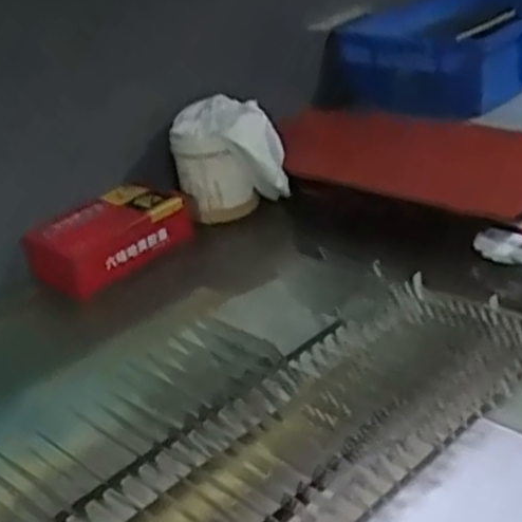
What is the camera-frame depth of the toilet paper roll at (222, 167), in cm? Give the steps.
Opposite edges: (206, 97), (245, 216)
True size across the line of sight ~ 14.7 cm
Size in the image = sqrt((245 - 206)**2 + (216 - 97)**2) = 125 px
Focal length ~ 790 px
Distance = focal length * true size / size in the image = 790 * 14.7 / 125 = 92.9 cm
